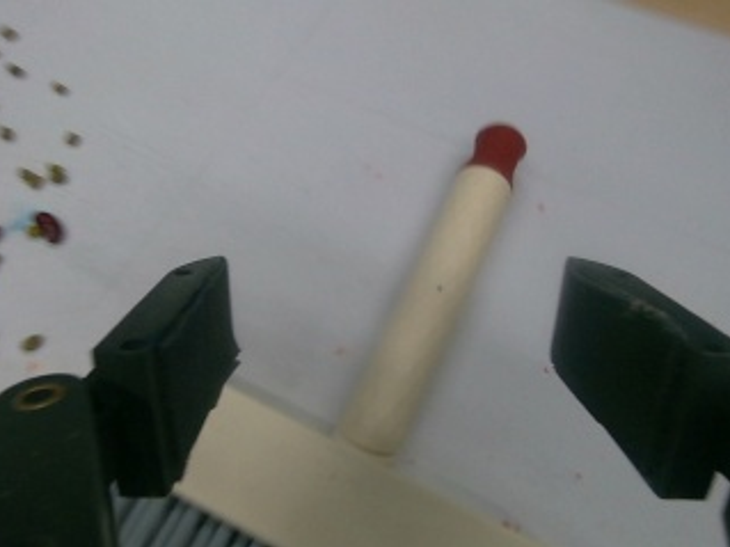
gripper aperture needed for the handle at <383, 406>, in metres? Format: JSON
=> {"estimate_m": 0.022}
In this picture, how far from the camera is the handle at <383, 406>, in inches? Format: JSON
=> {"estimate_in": 6.4}
